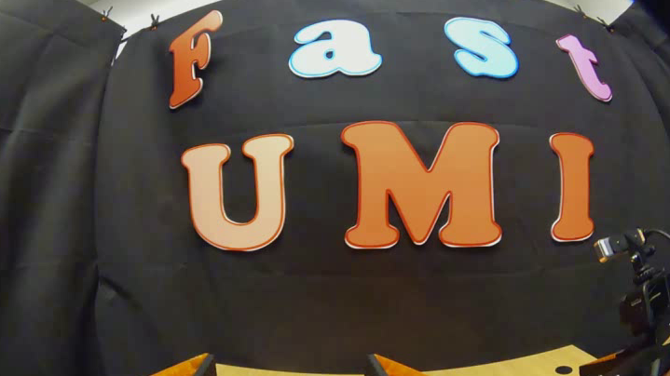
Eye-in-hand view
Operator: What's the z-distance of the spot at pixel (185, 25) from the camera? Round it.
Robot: About 0.83 m
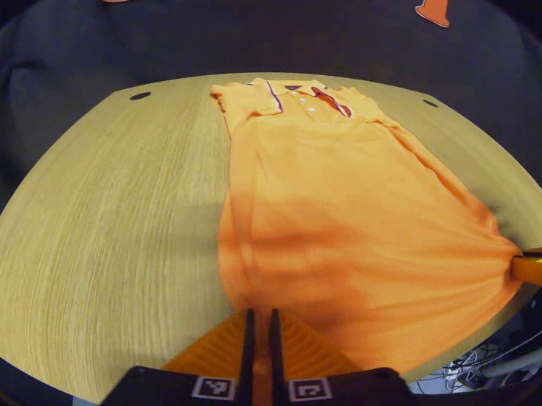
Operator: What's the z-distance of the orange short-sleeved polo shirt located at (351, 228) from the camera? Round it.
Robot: About 0.19 m
